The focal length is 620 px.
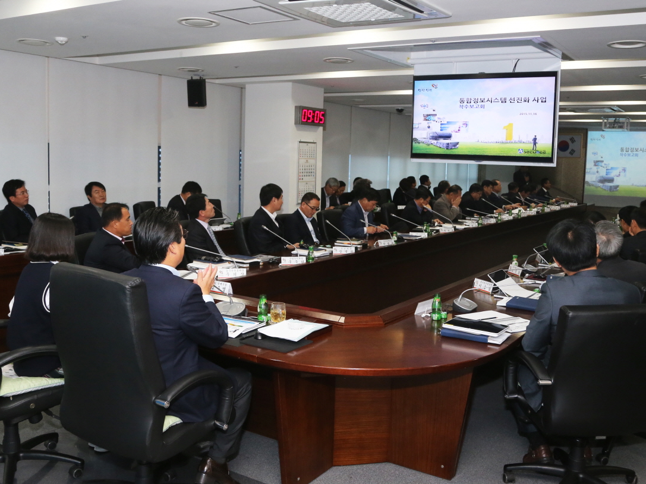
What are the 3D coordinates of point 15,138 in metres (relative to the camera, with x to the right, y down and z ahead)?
(-2.99, -1.01, 6.05)

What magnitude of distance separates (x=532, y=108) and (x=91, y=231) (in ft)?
13.8

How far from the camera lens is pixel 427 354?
2.33m

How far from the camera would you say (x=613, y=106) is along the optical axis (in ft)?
32.1

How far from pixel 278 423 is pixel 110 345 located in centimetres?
79

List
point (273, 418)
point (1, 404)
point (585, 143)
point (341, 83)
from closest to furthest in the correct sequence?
point (1, 404), point (273, 418), point (341, 83), point (585, 143)

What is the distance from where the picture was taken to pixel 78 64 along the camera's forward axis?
21.5 feet

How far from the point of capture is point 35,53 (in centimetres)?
604

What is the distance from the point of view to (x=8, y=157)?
6.01m

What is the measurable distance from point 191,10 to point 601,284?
2973mm

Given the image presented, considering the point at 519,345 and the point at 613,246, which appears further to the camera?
the point at 613,246

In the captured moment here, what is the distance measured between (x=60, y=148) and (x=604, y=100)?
727 centimetres

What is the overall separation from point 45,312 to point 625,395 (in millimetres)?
2247

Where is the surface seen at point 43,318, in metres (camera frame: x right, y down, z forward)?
(-1.12, 0.31, 2.50)

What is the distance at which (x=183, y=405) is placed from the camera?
213 cm

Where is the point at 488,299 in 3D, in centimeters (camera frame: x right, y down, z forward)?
(89, 31, 334)

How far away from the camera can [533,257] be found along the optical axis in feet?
20.5

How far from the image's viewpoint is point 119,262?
365 cm

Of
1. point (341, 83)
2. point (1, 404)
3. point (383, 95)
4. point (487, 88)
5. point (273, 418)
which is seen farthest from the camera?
point (383, 95)

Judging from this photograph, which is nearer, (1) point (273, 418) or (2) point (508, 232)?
(1) point (273, 418)

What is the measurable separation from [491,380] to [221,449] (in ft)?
6.68

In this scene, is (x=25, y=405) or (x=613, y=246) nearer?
(x=25, y=405)

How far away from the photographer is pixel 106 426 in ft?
6.61
